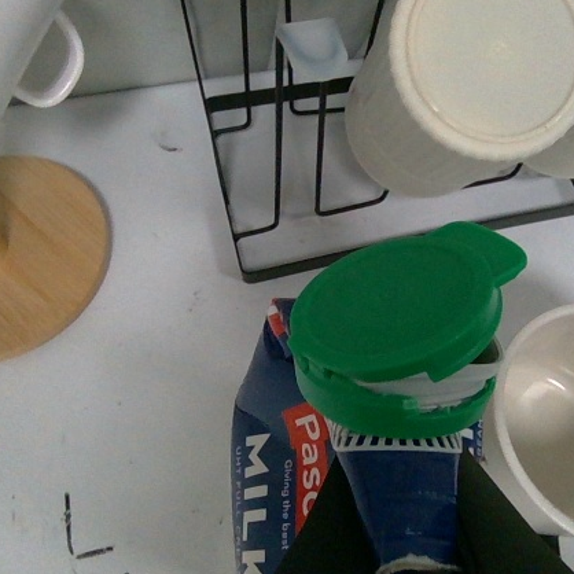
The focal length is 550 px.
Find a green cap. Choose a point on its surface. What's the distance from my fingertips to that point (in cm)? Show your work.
Where the fingertips would meet: pixel (383, 398), depth ≈ 10.2 cm
Green cap: pixel (407, 308), depth ≈ 7.4 cm
Forward = object depth - fingertip depth = 7.4 - 10.2 = -2.8 cm
Right of the fingertips ≈ 0.1 cm
Down from the fingertips ≈ -1.8 cm
Distance = sqrt(forward^2 + right^2 + down^2) = sqrt((-2.8)^2 + 0.1^2 + (-1.8)^2) = 3.3 cm
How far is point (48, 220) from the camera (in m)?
0.30
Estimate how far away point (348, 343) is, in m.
0.07
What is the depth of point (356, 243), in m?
0.32
